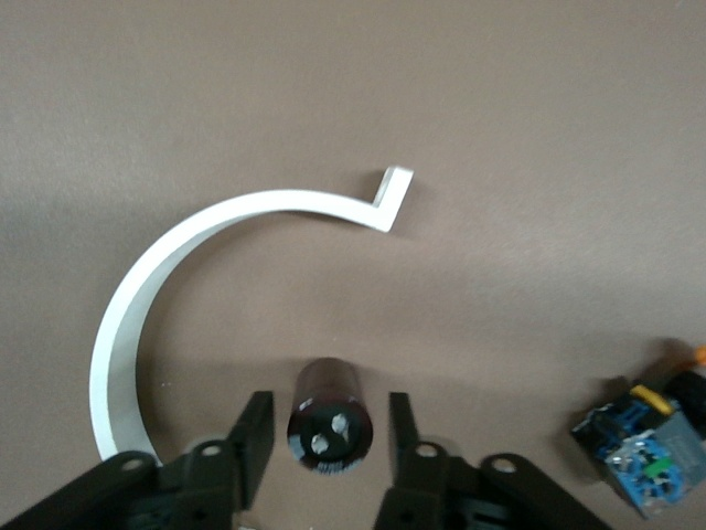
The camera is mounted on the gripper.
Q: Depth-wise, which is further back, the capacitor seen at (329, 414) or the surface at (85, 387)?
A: surface at (85, 387)
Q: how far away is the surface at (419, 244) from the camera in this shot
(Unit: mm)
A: 190
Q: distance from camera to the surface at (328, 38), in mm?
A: 181
